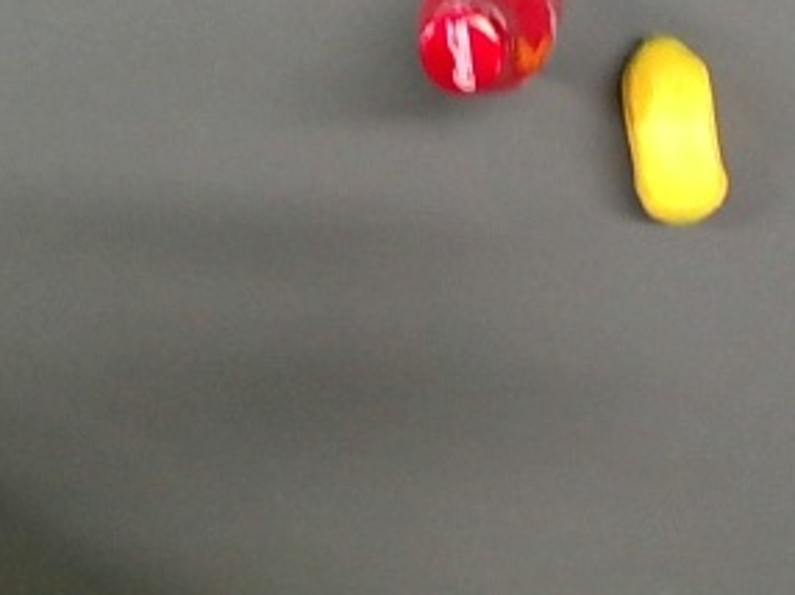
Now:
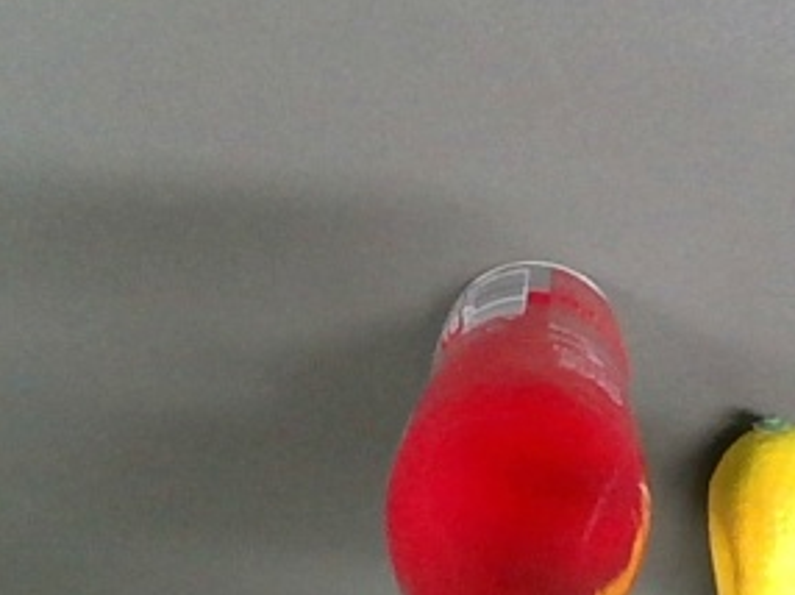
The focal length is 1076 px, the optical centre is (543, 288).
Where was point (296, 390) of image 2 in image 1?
[366, 39]
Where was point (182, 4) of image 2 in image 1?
out of view
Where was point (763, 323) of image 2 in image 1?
out of view
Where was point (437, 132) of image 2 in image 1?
out of view
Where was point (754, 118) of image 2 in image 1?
out of view
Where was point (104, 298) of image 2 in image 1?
out of view
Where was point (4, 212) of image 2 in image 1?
out of view
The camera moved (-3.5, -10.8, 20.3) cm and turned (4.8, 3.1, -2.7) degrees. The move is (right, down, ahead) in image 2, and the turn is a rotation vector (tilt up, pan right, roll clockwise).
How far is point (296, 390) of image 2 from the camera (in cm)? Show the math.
Same point in image 1: (366, 39)
Lens distortion: small
Corrected for the turn = (366, 39) rotated by (-4.8, -3.1, 2.7) degrees = (319, 121)
Shift in y = 121 - 390 = -269 px
Pixels from centre = 121 - 288 = -167 px
Depth = (focal length · move down - pixels from centre · move ahead) / shift = (1076 · (-10.8) - (-167) · 20.3) / (-269) = (-11620.8 - (-3390.1)) / (-269) = -8230.7 / (-269) = 30.6 cm
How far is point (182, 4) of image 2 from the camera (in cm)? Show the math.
Same point in image 1: out of view, so can't triangulate
Depth ≈ 28.1 cm
